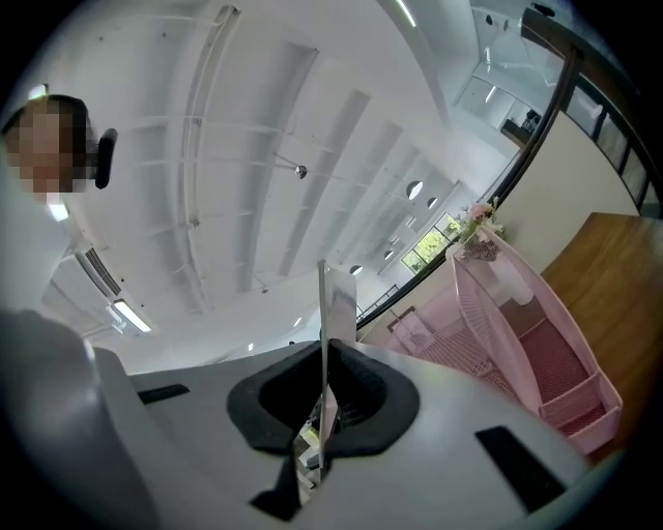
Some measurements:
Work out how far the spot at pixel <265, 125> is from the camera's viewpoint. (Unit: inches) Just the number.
67.5
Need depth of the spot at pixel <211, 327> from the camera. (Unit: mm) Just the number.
3617
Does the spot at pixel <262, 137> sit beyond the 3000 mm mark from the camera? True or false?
False
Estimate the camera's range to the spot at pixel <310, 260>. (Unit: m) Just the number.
5.096
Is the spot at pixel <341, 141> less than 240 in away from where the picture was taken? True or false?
True
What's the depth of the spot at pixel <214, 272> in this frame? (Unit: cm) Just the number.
301.4
